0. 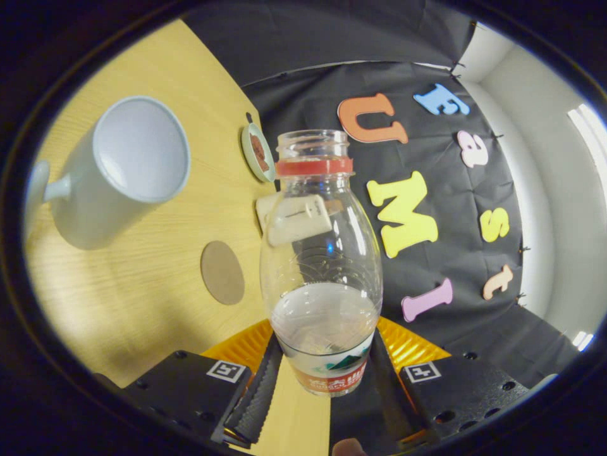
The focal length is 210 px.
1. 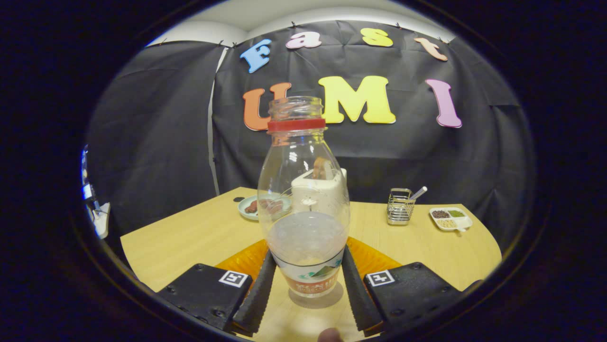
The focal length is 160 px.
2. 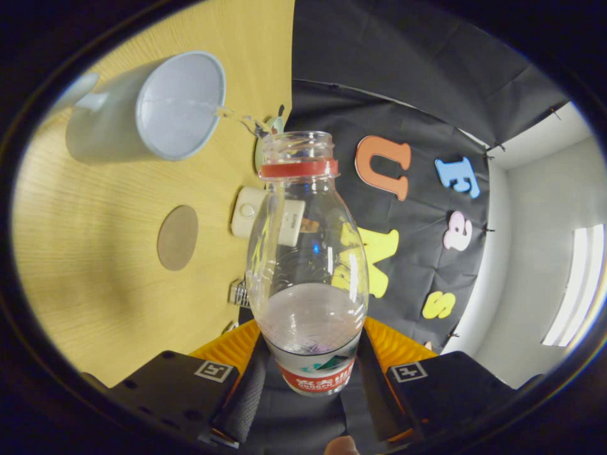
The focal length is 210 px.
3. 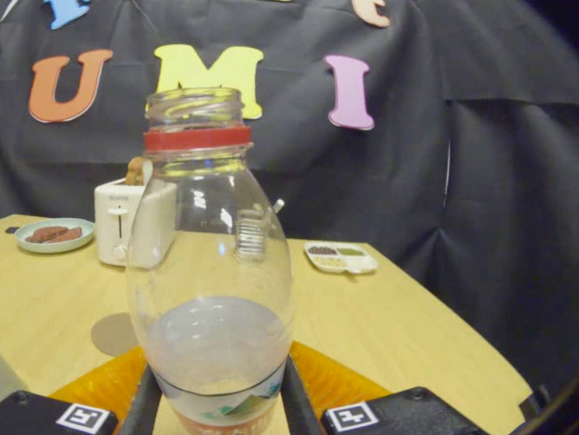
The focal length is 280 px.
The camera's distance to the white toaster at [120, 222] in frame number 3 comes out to 405 millimeters.
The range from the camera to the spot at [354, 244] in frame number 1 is 120 millimeters.
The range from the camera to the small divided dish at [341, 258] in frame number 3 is 580 millimeters.
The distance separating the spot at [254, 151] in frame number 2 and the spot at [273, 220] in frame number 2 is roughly 468 millimeters.
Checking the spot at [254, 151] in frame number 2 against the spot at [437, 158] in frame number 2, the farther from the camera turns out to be the spot at [437, 158] in frame number 2.
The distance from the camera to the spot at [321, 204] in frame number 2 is 84 millimeters.
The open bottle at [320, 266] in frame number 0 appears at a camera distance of 82 millimeters.
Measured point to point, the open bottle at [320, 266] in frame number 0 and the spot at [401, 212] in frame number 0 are 821 millimeters apart.
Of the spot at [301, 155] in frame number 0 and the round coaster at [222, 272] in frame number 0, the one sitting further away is the round coaster at [222, 272] in frame number 0.
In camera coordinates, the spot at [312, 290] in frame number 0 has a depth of 83 millimeters.
